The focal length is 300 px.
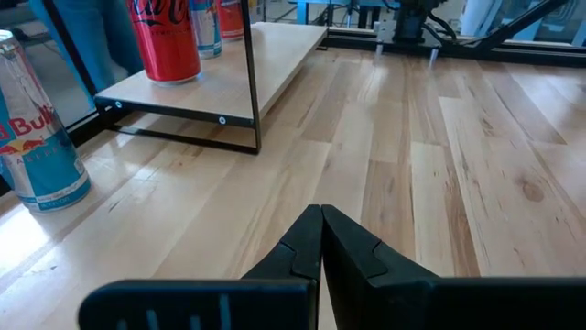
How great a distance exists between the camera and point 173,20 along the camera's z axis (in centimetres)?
31.6

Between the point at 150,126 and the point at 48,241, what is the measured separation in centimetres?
18.1

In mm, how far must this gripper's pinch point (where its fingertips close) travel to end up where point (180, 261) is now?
151

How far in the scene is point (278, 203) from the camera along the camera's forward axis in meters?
0.264

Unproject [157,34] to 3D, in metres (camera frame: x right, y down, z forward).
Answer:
(-0.149, -0.144, 0.319)

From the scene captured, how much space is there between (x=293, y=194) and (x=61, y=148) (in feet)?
0.644

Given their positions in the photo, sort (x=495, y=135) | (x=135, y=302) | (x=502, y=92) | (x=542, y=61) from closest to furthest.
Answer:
(x=135, y=302), (x=495, y=135), (x=502, y=92), (x=542, y=61)

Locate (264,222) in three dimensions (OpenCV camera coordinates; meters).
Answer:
(-0.026, 0.046, 0.247)

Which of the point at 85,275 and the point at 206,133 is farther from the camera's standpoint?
the point at 206,133

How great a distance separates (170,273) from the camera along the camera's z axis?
0.684ft

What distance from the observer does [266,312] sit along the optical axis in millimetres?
36

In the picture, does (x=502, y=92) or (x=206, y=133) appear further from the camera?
(x=502, y=92)

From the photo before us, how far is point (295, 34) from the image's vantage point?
56.0cm

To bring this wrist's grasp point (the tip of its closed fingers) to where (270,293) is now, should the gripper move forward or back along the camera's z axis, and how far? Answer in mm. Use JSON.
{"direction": "back", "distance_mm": 75}

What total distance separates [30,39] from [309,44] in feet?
12.306

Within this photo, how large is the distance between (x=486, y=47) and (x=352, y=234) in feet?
2.169

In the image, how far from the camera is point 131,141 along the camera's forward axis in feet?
1.128

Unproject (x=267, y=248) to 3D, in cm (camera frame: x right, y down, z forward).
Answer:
(-2.1, 6.2, 22.6)

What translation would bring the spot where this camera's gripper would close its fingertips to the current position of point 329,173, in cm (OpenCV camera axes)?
(2.4, -1.3, 19.0)

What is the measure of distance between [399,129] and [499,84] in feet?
0.835

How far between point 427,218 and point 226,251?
0.167 meters

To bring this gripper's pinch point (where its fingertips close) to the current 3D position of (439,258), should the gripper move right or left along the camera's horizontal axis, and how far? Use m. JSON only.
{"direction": "right", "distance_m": 0.098}

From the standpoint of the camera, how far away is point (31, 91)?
0.213 meters

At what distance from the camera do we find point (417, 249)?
0.226 m

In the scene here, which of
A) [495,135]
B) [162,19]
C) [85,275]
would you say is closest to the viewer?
[85,275]

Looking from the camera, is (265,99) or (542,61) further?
(542,61)

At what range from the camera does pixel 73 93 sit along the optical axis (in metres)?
2.374
